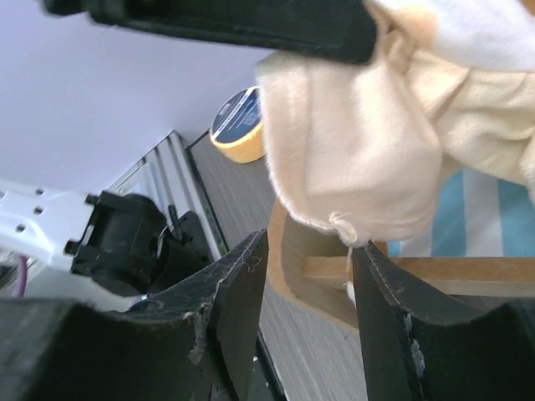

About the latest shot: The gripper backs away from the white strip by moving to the left.
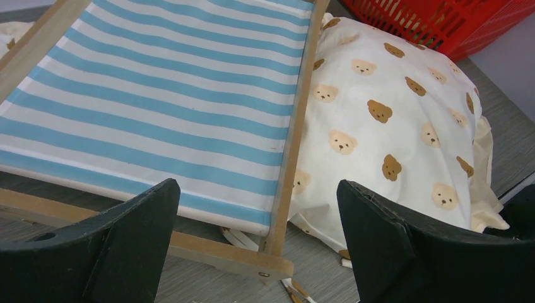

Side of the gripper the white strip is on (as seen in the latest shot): left
